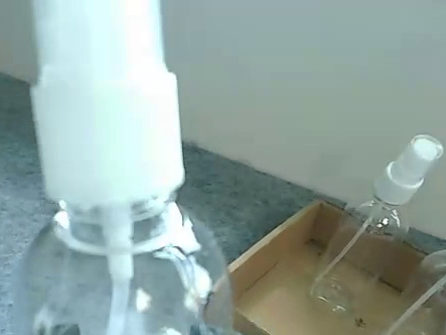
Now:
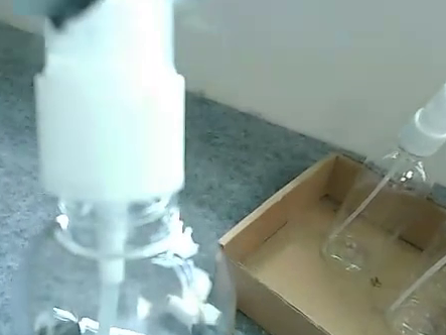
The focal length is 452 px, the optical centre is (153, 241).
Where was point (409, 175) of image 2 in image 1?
[385, 221]
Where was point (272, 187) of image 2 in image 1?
[260, 231]
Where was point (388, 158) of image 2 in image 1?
[365, 206]
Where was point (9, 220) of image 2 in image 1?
[11, 260]
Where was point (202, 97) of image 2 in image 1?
[194, 146]
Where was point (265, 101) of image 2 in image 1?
[253, 151]
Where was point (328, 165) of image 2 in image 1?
[313, 212]
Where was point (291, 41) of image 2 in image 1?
[276, 99]
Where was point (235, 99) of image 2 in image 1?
[225, 149]
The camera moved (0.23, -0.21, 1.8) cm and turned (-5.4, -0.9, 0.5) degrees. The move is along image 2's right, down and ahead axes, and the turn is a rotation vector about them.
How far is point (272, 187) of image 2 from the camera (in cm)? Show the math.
Match in image 1: (260, 231)
Lens distortion: small
Without the rotation = (260, 231) rotated by (5.4, 0.9, -0.5) degrees = (268, 187)
Parallax in x = 268 - 272 = -4 px, too small to triangulate
Depth ≈ 39.3 cm
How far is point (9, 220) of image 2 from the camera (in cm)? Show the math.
Match in image 1: (11, 260)
Lens distortion: small
Without the rotation = (11, 260) rotated by (5.4, 0.9, -0.5) degrees = (19, 219)
Parallax in x = 19 - 9 = 10 px
Pixels from centre = 19 - 153 = -134 px
Depth = (focal length · move right - pixels from centre · move ahead) / parallax = (452 · 0.23 - (-134) · 1.8) / 10 = (103.96 - (-241.2)) / 10 = 345.16 / 10 = 34.5 cm
